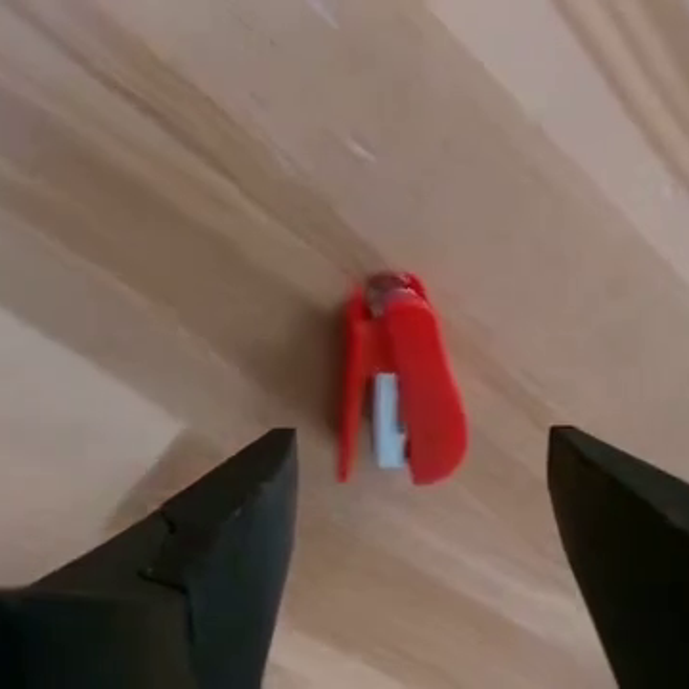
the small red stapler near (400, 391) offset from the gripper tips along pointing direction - 17 mm
